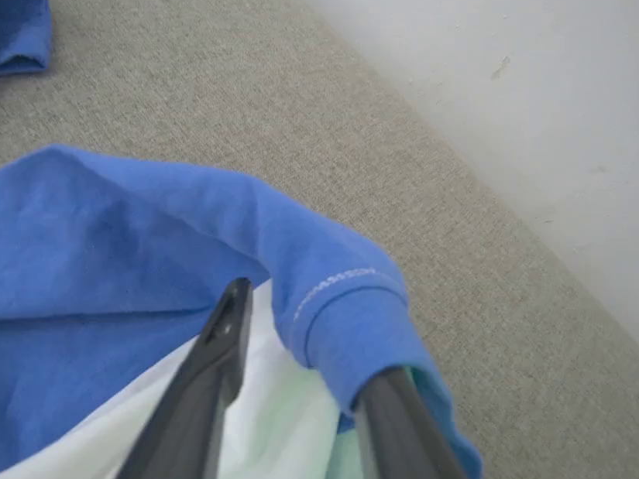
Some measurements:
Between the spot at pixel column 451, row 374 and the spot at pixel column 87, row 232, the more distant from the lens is the spot at pixel column 451, row 374.
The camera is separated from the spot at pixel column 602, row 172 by 11 inches.
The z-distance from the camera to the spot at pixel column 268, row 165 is 8 inches.
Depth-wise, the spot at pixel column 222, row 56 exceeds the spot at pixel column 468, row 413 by 2 inches.
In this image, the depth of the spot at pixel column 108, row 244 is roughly 5 inches.
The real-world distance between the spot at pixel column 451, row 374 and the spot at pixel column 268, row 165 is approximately 5 inches.
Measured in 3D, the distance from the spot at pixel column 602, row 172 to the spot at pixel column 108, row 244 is 13 inches.
